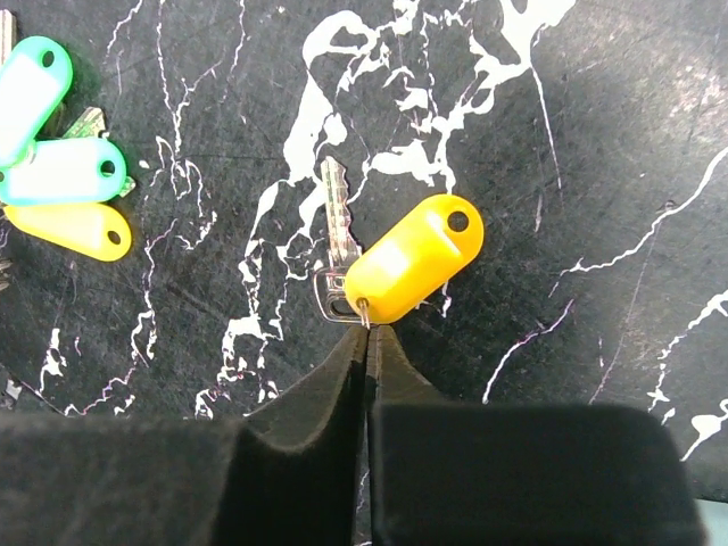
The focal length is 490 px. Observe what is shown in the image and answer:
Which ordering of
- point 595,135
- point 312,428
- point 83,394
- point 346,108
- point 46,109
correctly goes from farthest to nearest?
point 83,394, point 46,109, point 346,108, point 595,135, point 312,428

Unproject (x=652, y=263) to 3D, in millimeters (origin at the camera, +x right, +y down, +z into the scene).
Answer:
(76, -3, 124)

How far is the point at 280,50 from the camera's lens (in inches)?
5.68

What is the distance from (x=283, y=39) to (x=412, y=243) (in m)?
0.07

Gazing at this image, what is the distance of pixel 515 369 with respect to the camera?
14.7 centimetres

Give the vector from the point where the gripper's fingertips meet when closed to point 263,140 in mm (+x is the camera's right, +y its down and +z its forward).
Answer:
(-32, -60, 6)

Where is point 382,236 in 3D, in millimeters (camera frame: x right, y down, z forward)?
(6, -11, 150)

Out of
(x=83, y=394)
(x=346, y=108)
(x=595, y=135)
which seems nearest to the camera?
(x=595, y=135)

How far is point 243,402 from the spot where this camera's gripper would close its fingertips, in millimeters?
71

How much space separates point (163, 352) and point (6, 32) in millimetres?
124

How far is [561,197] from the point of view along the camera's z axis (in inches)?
5.04

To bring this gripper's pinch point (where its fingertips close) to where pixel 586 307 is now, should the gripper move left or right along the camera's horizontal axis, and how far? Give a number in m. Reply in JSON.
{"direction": "right", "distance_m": 0.061}

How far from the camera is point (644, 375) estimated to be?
13.4 centimetres

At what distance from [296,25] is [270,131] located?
31mm

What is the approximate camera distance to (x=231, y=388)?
0.19 m

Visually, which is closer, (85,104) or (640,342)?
(640,342)

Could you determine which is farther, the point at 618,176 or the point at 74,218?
the point at 74,218

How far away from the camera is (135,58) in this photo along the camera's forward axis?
16.3 centimetres

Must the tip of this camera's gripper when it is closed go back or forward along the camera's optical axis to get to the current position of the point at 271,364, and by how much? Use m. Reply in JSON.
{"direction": "forward", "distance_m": 0.032}

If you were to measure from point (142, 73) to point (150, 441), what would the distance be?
0.530 feet

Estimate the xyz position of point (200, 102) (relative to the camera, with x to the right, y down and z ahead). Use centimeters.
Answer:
(-5.1, -5.4, 15.9)

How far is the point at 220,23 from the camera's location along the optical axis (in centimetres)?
14.9

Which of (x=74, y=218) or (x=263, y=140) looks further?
(x=74, y=218)

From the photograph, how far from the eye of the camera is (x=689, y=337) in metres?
0.13

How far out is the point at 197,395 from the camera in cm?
20.0

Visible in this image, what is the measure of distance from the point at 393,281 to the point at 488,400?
0.05 m

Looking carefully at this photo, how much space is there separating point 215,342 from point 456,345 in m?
0.09
